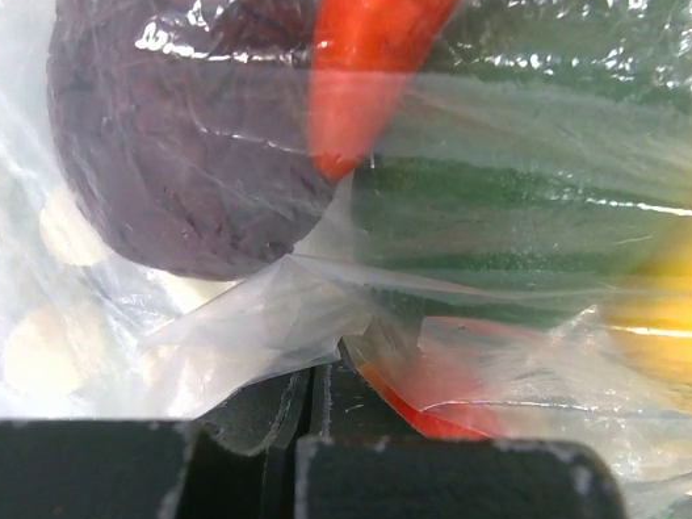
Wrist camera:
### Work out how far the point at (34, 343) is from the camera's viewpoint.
Depth: 206 millimetres.

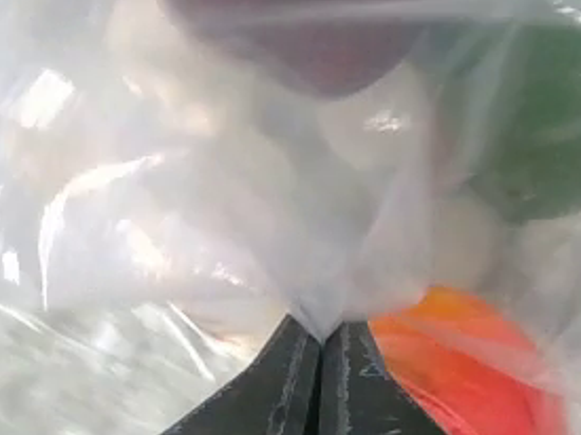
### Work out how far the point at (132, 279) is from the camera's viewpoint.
Depth: 249 millimetres.

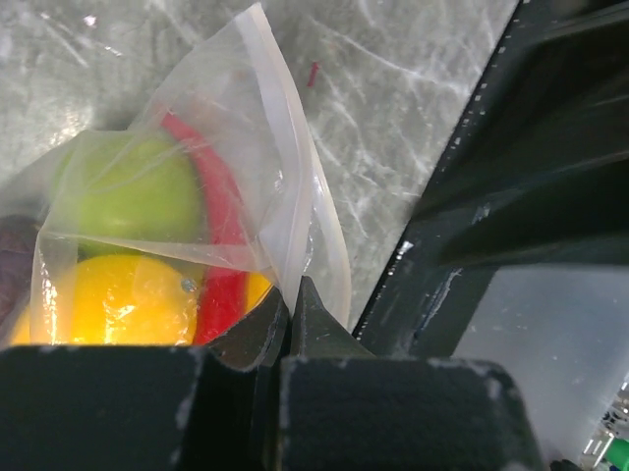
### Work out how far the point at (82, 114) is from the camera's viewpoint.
Depth: 215 millimetres.

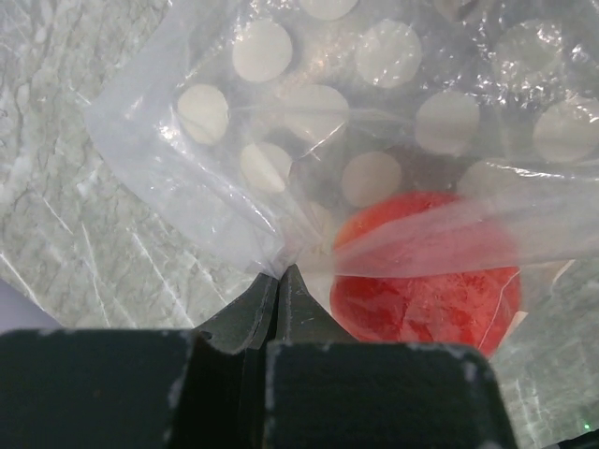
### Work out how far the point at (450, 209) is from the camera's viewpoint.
Depth: 167 millimetres.

